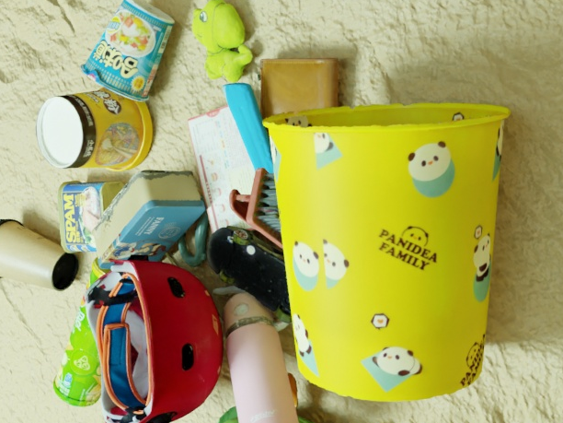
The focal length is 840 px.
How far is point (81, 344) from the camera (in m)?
1.137
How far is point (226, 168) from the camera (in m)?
1.015
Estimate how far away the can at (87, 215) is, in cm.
117.8
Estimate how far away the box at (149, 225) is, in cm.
106.7
